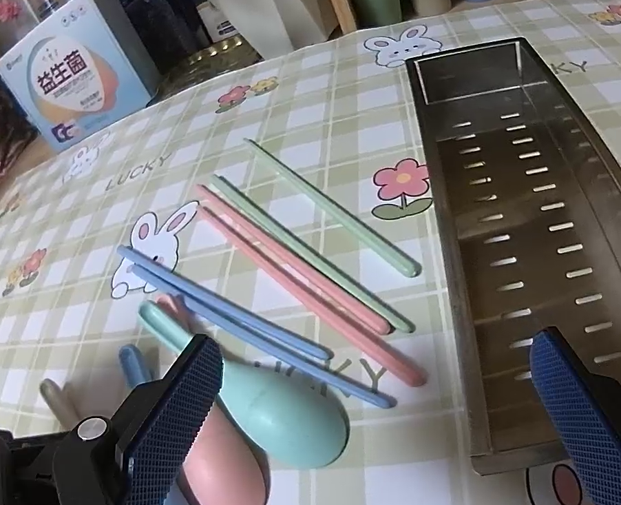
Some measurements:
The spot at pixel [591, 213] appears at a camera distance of 19.8 centimeters.
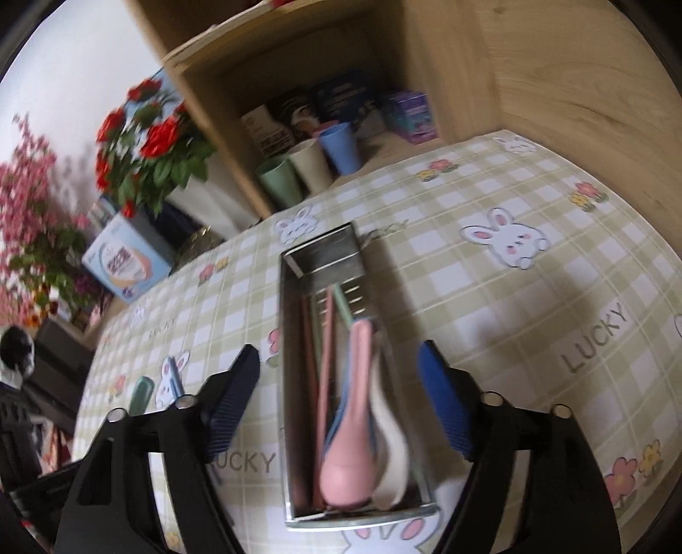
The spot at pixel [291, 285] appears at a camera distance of 29.3 centimeters.
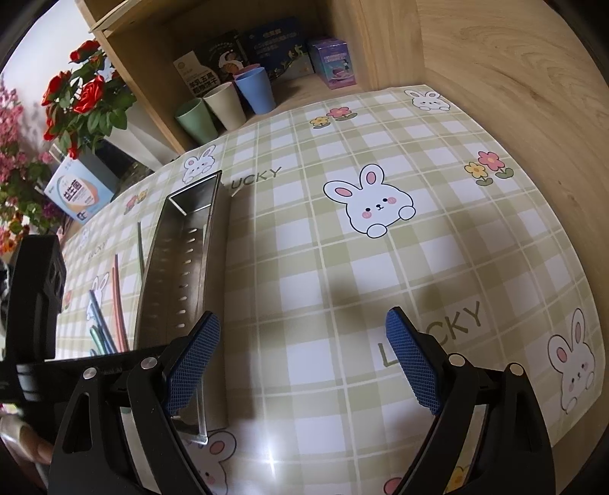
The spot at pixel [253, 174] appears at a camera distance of 31.2 centimeters.
